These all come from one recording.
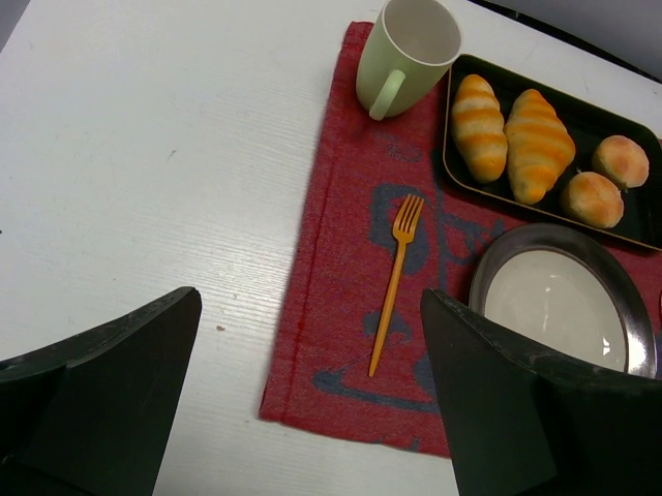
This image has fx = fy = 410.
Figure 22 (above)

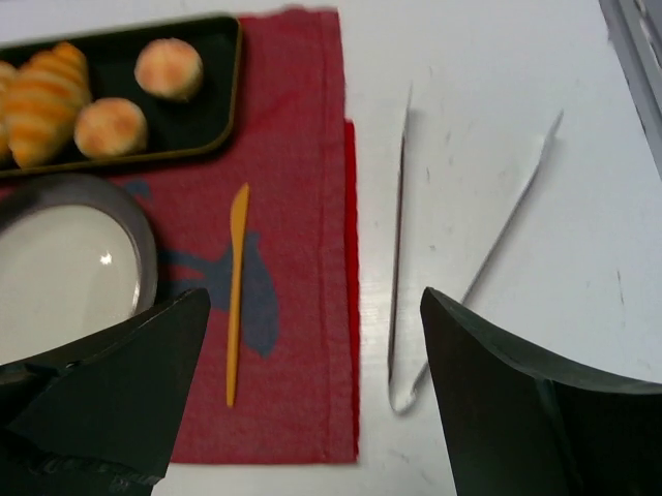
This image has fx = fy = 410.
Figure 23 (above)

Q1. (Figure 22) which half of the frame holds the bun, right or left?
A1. right

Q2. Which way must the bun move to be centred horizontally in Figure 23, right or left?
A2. right

